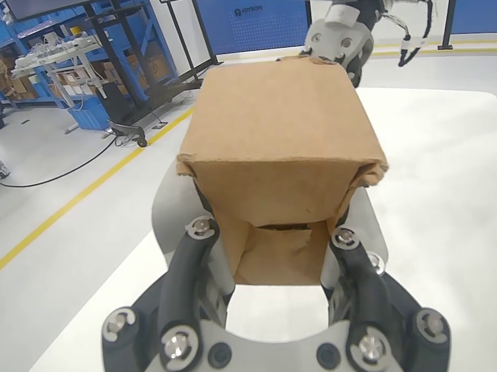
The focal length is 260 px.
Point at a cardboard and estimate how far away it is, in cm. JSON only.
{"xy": [279, 144], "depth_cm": 8.0}
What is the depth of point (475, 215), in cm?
35.9
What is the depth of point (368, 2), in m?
0.266
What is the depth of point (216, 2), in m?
3.144
